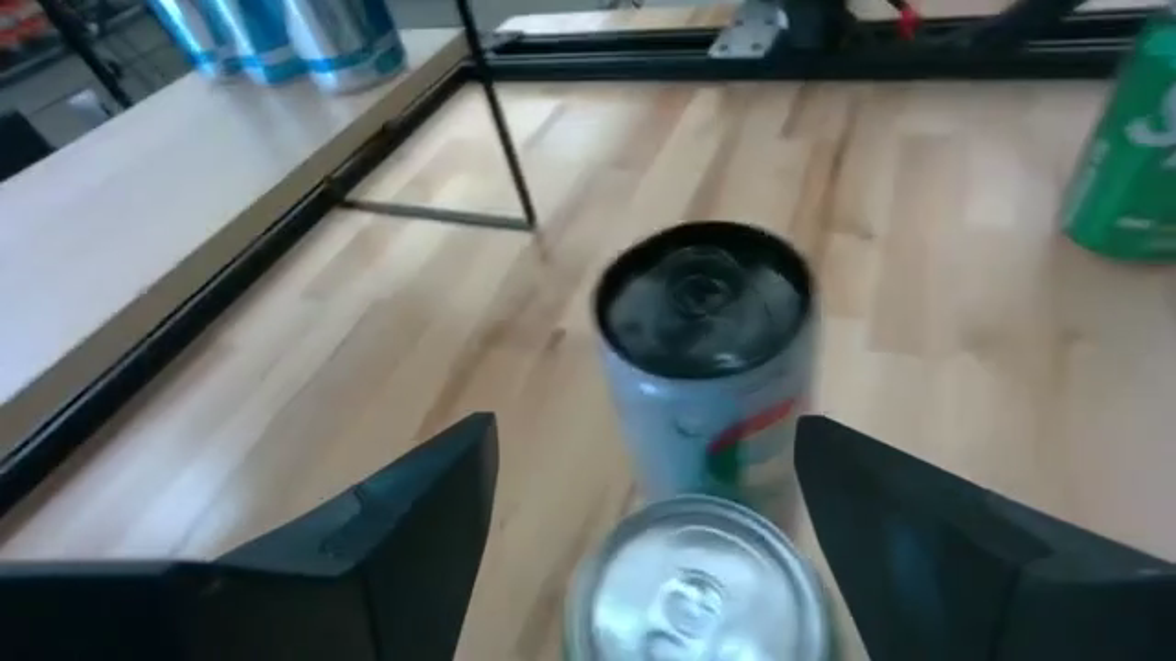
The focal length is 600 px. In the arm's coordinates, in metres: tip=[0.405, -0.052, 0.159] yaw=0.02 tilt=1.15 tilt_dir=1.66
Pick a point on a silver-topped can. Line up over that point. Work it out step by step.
Silver-topped can: pixel (695, 592)
Going straight down, the gripper lands at: (664, 544)
Error right in the image ≈ 0.006 m
Error up in the image ≈ -0.012 m
Image right, in the arm's axes = (cos(yaw), sin(yaw)) = (cos(0.02), sin(0.02)) = (1.000, 0.020)
Image up, in the arm's axes = (-sin(yaw), cos(yaw)) = (-0.020, 1.000)
Move = error right · image right + error up · image up = 0.006 · (1.000, 0.020) + (-0.012) · (-0.020, 1.000) = (0.006, -0.012) m
Goal = tip + move = (0.405, -0.052) + (0.006, -0.012) = (0.411, -0.064) m
Length of the move = √(0.006² + (-0.012)²) = 0.013 m
Already lined up (within 0.02 m)? 0.013 < 0.02, so yes
